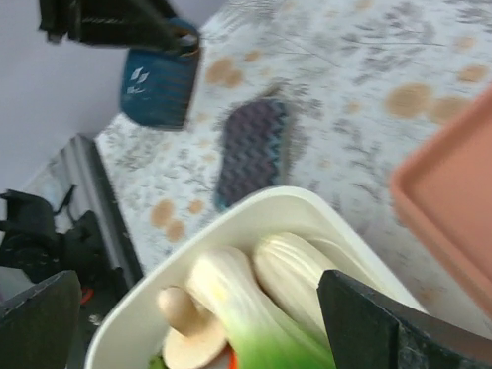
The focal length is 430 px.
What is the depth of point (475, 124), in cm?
33.1
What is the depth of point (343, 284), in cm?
12.7
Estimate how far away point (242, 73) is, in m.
0.567
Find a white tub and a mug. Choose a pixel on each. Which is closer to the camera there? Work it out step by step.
White tub: pixel (119, 330), depth ≈ 41.4 cm
Mug: pixel (160, 85), depth ≈ 34.6 cm
Depths: 34.6 < 41.4
Closer: mug
